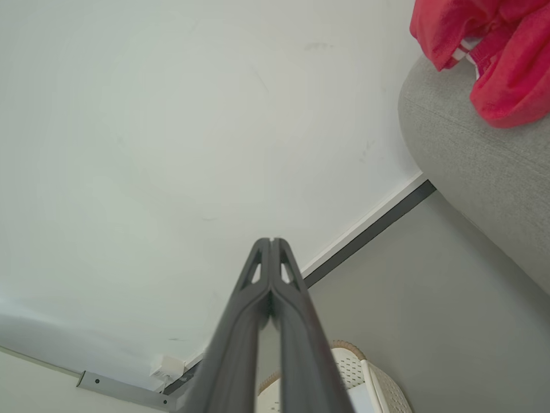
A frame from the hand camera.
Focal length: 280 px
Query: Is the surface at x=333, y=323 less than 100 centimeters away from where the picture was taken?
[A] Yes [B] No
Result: [A] Yes
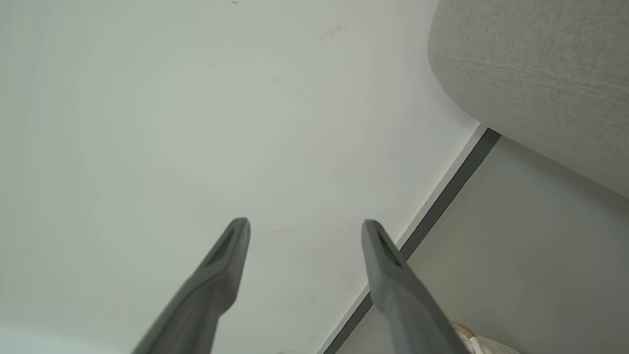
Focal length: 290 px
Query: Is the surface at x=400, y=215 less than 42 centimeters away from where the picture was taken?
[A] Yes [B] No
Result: [B] No
